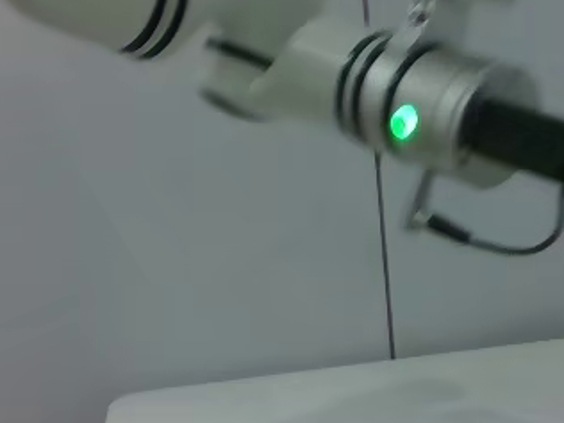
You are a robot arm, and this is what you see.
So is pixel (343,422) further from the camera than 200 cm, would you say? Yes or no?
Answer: No.
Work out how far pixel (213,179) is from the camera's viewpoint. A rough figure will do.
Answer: 84 cm or so.
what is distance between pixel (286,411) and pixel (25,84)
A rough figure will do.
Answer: The distance is about 30 cm.
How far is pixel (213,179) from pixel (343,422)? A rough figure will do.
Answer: It's about 22 cm.
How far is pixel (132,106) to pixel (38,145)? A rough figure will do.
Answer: They're about 8 cm apart.
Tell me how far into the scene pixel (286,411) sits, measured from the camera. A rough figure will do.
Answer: Depth: 77 cm.
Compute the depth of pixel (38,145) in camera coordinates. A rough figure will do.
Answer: About 81 cm from the camera.
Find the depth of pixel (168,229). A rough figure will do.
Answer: The camera is 84 cm from pixel (168,229).
